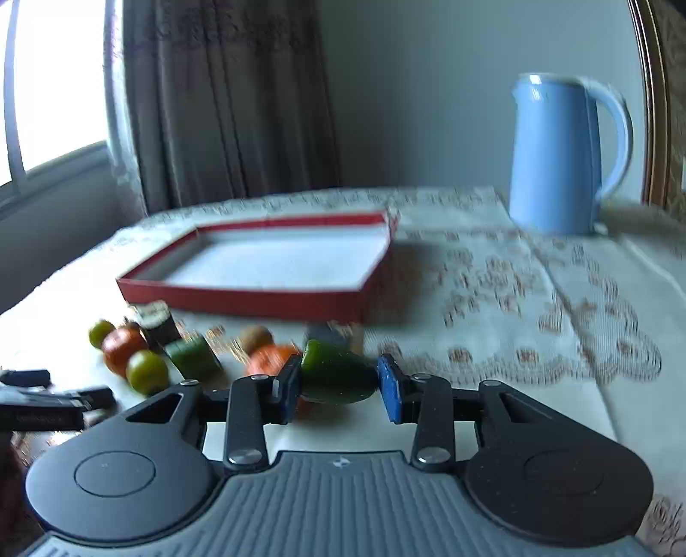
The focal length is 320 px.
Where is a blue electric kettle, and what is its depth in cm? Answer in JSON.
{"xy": [556, 188], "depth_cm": 35.6}
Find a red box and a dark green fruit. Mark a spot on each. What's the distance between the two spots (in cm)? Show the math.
Red box: at (311, 268), depth ~ 36.5 cm
Dark green fruit: at (334, 375), depth ~ 11.7 cm
Difference across the image ~ 6.2 cm
Depth difference = 36.5 - 11.7 = 24.8 cm
Straight-line distance = sqrt(difference across the image**2 + depth difference**2) = sqrt(6.2**2 + 24.8**2) = 25.6 cm
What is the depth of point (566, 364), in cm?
18.5
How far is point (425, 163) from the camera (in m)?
1.124
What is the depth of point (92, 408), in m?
0.173
